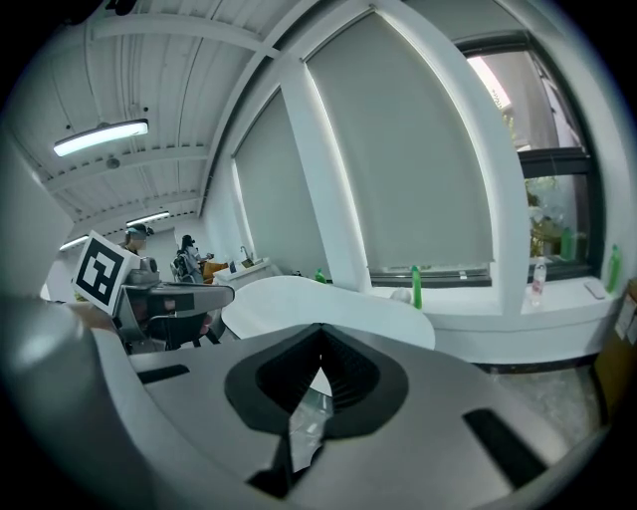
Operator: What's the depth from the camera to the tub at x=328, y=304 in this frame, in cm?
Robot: 104.0 cm
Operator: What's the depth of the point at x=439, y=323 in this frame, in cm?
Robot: 59.8 cm
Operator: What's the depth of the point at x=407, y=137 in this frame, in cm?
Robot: 61.5 cm
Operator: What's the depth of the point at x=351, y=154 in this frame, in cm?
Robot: 85.4 cm
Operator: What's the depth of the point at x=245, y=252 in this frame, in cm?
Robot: 179.4 cm
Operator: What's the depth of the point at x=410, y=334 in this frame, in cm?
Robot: 56.7 cm
